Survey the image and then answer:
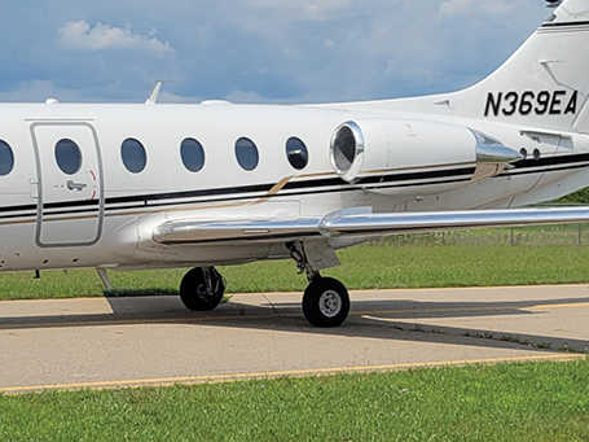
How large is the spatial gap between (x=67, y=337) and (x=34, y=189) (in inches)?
82.2

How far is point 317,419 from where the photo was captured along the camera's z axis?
9.46 meters

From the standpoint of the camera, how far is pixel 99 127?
17.4m

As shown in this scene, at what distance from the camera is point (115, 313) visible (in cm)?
1893

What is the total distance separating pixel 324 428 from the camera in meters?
9.11

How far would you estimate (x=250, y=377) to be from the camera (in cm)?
1218

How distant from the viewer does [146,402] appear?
10236mm

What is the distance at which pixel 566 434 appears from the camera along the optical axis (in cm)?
915

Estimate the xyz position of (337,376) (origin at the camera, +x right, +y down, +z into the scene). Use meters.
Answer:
(0.37, 1.36, 11.96)

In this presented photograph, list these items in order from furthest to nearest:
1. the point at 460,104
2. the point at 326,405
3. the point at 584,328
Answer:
the point at 460,104 > the point at 584,328 > the point at 326,405

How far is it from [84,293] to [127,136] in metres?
5.03

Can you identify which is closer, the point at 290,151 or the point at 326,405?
the point at 326,405

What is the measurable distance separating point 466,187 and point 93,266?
5.90 m

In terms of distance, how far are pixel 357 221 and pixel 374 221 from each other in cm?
21

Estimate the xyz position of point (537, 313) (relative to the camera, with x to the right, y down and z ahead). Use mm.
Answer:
(3418, 1301, 19501)

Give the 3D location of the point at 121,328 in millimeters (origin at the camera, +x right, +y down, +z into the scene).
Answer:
(-2154, 1334, 16790)

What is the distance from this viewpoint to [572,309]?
20060 mm

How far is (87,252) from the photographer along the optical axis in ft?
56.4

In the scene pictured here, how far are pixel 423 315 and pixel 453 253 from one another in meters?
17.0

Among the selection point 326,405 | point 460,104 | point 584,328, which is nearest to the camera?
point 326,405

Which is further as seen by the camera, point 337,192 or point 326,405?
point 337,192

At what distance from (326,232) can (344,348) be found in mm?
2937

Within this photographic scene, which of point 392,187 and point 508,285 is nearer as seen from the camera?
point 392,187
